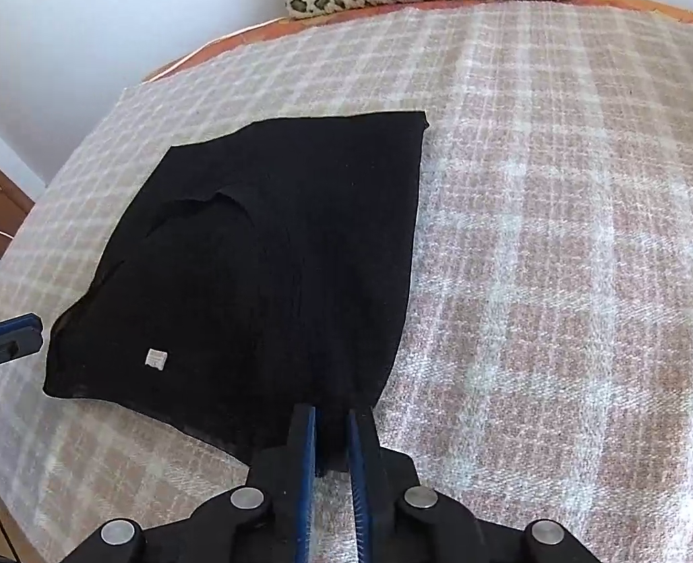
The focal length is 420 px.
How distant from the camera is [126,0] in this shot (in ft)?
1.958

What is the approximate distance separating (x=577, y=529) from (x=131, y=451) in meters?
0.216

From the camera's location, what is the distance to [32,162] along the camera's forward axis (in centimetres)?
132.7

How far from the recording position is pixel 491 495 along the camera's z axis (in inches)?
5.09

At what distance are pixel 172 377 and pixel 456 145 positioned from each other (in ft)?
0.661

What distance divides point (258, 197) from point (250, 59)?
0.321m

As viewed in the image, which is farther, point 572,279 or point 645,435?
point 572,279

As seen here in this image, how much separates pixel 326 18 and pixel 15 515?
1.997ft

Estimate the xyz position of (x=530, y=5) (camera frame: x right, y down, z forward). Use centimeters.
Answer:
(18.6, -27.9, 31.9)

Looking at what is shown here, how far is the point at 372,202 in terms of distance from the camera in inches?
7.97

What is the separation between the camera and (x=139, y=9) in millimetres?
616

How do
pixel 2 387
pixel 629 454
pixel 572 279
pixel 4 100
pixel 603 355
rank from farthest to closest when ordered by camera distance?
pixel 4 100 > pixel 2 387 > pixel 572 279 > pixel 603 355 > pixel 629 454

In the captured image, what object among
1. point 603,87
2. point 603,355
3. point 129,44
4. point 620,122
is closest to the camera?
point 603,355

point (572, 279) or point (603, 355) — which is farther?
point (572, 279)

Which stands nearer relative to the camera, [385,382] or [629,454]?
[629,454]

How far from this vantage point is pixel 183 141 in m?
0.367

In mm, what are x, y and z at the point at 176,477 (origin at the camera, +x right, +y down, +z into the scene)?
(-82, 95, 174)

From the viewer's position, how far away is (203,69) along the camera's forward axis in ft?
1.604

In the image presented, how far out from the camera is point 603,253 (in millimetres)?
165

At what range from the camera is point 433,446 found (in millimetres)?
148

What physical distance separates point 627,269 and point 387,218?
0.382 feet

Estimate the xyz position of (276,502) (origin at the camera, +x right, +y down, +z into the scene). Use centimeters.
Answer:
(-1.4, 4.3, 7.3)

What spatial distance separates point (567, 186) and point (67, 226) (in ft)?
1.536
